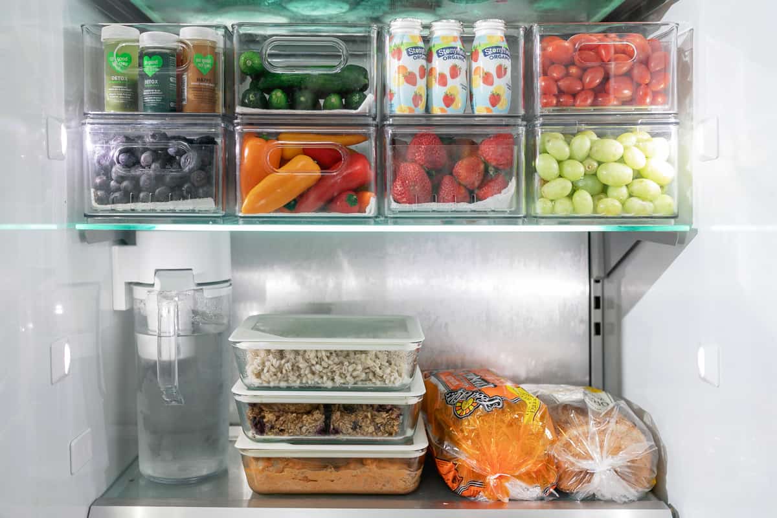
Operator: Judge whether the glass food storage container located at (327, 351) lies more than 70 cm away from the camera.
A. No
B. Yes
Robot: B
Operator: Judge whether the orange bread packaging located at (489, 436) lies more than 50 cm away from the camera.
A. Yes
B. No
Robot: A
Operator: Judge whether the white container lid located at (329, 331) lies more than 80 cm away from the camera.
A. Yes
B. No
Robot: A
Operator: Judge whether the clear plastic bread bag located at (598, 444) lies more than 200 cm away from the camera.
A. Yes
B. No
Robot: B
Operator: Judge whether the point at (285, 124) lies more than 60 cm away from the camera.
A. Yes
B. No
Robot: A
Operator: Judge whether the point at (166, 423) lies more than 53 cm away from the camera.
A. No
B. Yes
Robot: B
